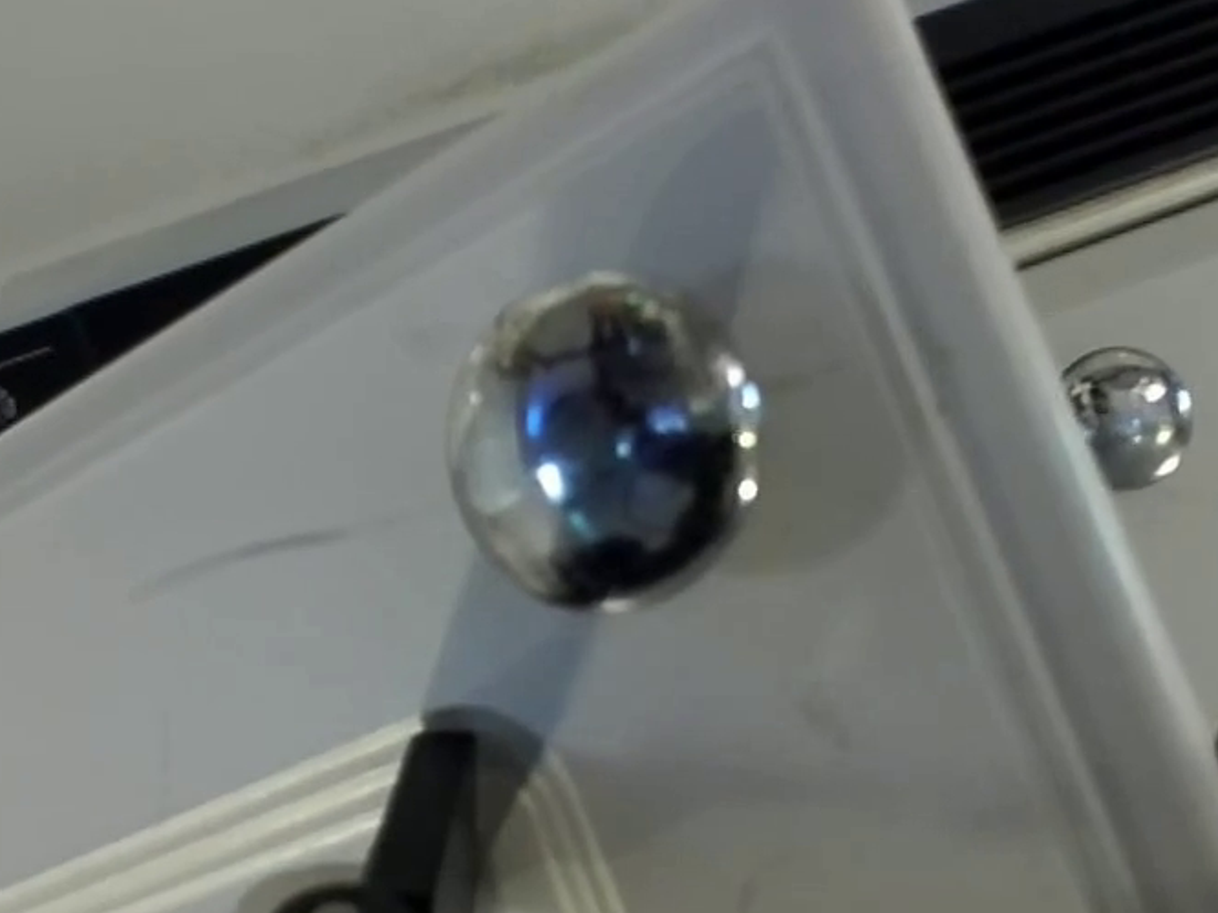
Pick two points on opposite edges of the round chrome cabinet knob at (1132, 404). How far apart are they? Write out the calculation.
Physical size ≈ 3.1 cm
Edges: (1106, 349), (1166, 476)
Size in pixels = √((1166 − 1106)² + (476 − 349)²) = 140 px
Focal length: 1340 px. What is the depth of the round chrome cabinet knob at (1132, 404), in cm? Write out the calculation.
Depth = focal length × physical size / size in pixels = 1340 × 3.1 / 140 = 29.7 cm
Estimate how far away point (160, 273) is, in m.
0.282
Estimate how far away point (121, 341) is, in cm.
28.1
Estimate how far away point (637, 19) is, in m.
0.278
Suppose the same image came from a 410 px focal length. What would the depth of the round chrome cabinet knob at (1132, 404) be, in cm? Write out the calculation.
Depth = focal length × physical size / size in pixels = 410 × 3.1 / 140 = 9.1 cm
